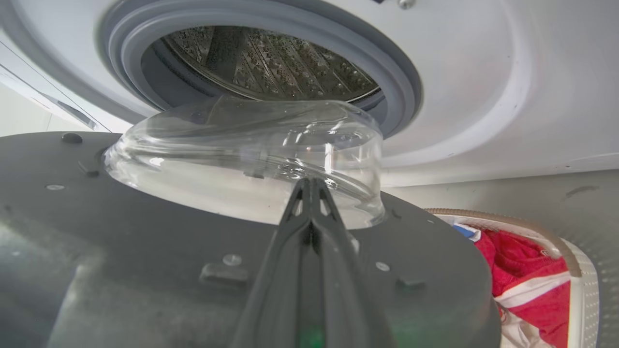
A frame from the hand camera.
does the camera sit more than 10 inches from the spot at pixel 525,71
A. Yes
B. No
B
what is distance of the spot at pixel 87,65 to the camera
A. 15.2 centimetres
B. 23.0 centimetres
B
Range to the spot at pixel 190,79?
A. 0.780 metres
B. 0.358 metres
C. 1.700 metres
B
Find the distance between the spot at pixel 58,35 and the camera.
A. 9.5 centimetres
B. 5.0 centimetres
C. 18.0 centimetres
C
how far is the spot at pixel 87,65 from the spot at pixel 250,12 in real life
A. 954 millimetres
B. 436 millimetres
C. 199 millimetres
C
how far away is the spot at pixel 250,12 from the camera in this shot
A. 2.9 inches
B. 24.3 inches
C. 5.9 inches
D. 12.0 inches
C
